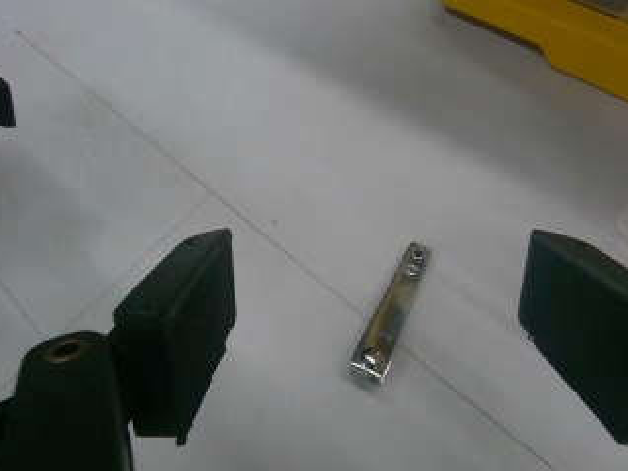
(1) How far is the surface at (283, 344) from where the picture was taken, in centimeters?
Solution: approx. 16.6cm
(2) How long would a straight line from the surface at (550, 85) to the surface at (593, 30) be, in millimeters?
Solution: approx. 28mm
